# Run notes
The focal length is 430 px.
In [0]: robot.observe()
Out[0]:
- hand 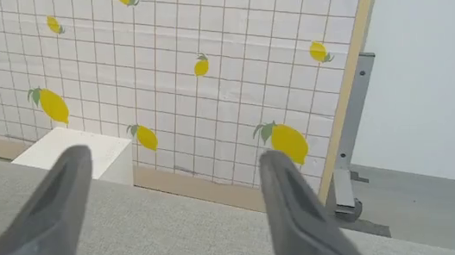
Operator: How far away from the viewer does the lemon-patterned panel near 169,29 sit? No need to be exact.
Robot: 900 millimeters
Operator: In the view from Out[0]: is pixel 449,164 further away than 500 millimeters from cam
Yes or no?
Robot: yes
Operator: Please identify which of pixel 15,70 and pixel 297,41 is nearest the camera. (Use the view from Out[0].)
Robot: pixel 297,41
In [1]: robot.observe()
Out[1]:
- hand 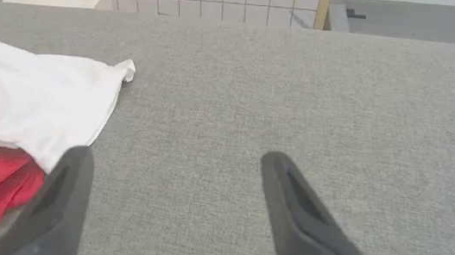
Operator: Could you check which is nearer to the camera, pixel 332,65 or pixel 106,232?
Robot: pixel 106,232
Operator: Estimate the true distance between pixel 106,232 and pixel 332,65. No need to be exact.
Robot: 232 millimeters
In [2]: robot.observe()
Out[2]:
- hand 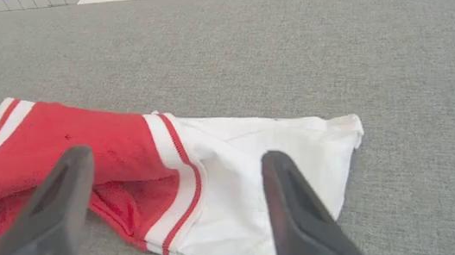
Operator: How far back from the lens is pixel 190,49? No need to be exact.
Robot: 347 millimeters
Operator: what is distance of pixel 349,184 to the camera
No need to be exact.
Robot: 237 millimeters
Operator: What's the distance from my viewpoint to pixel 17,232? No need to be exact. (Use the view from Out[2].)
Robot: 72 millimeters
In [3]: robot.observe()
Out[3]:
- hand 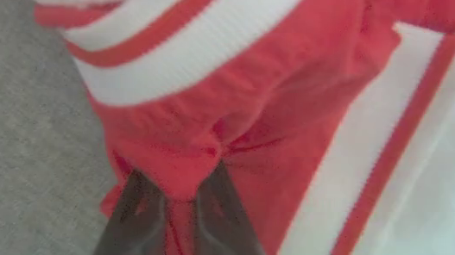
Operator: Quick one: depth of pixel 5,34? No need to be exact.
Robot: 124 millimeters
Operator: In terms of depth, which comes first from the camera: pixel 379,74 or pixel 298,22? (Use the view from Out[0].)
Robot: pixel 298,22
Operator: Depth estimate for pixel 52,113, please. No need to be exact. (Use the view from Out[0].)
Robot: 1056 millimeters
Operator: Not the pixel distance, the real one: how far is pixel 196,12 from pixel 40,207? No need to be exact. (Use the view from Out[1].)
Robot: 910 millimeters
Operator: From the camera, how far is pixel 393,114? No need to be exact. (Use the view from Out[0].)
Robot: 1086 millimeters
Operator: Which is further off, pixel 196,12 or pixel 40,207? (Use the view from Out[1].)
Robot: pixel 196,12
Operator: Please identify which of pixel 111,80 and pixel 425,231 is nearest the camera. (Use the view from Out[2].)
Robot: pixel 425,231
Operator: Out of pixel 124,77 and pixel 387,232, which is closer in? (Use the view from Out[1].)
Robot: pixel 387,232
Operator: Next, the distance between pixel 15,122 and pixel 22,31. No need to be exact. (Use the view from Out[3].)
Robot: 29 millimeters
